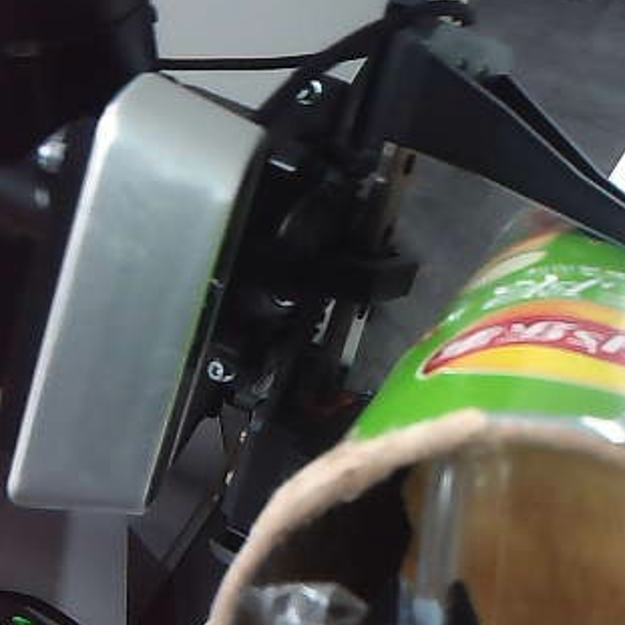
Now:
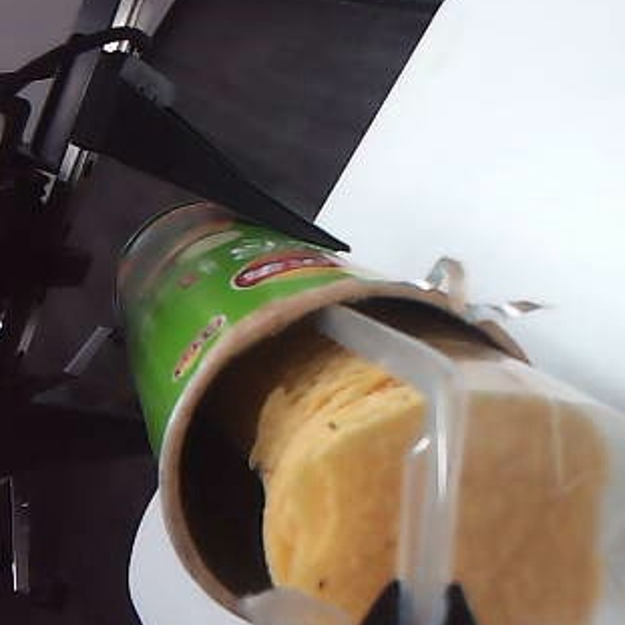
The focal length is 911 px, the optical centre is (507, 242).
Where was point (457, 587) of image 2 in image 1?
on the gripper
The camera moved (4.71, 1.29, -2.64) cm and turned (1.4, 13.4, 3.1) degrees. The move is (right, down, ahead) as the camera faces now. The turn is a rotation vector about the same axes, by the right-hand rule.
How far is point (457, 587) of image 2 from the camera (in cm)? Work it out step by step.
Match in image 1: it moves with the camera, so can't triangulate
Estimated depth ≈ 9.3 cm
